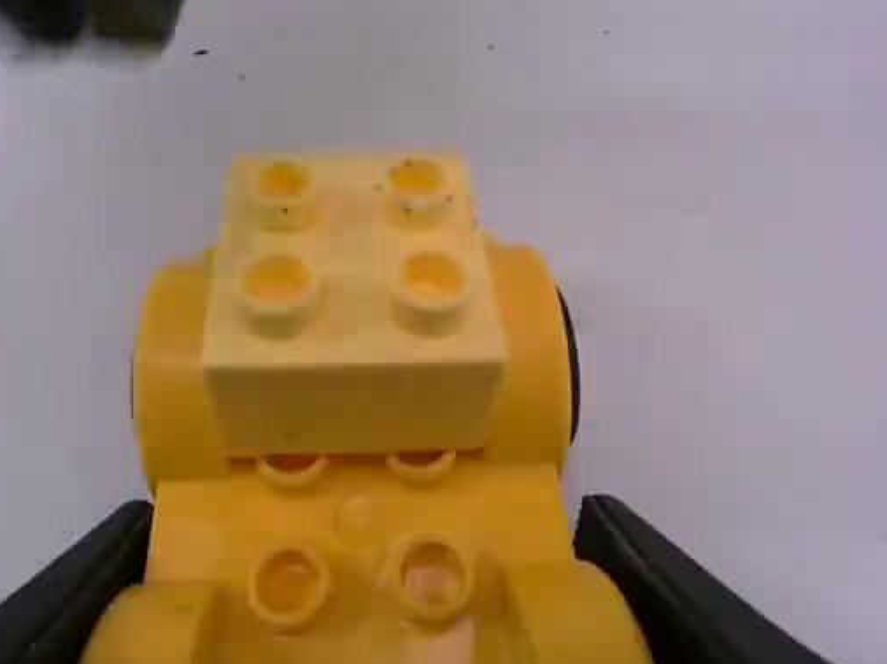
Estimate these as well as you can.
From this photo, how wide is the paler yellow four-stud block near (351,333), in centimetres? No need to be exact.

I'd say 3 cm.

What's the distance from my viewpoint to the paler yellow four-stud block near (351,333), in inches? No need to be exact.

It's roughly 3 in from the lens.

